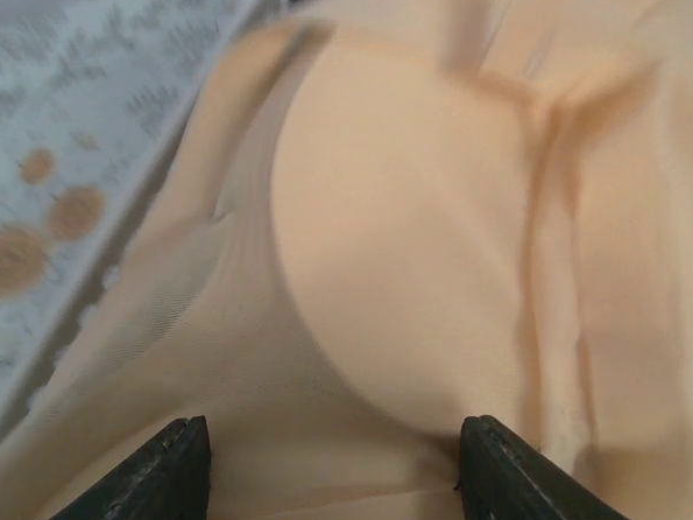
Along the optical axis, point column 28, row 44 is offset behind point column 580, row 160 by 17.2 centimeters.
Measured from the camera, the bra seen at column 409, row 241 is 10.4 centimeters away.
Point column 348, row 216 appears at a camera distance of 10.2 centimeters.
The camera's distance to point column 326, row 157 comes out to 10.6 centimeters.
Point column 545, row 217 is at a depth of 11.5 centimeters.
The camera sees point column 634, row 155 at a depth of 11.6 centimeters.
distance from point column 545, row 217 to the bra seen at column 409, row 241 is roughly 3.4 centimeters
